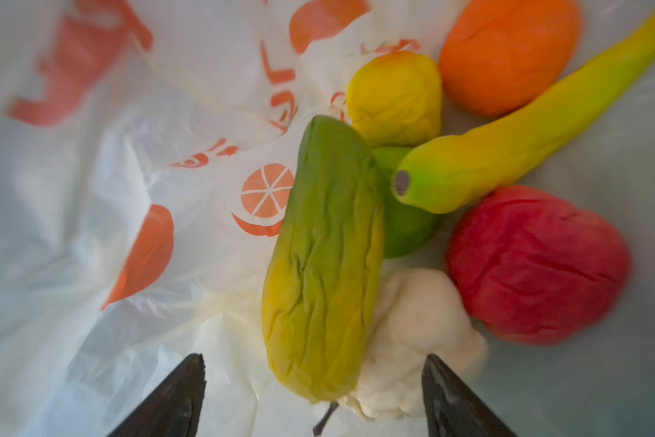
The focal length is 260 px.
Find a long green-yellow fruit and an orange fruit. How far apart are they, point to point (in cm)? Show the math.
Long green-yellow fruit: pixel (456, 168), depth: about 12.0 cm
Orange fruit: pixel (513, 37), depth: about 13.1 cm
Gap across the image: about 7.2 cm
Depth gap = 13.1 - 12.0 = 1.1 cm
Straight-line distance = sqrt(gap across the image^2 + depth gap^2) = sqrt(7.2^2 + 1.1^2) = 7.3 cm
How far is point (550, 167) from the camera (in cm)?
15.0
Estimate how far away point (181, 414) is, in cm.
7.7
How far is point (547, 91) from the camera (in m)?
0.139
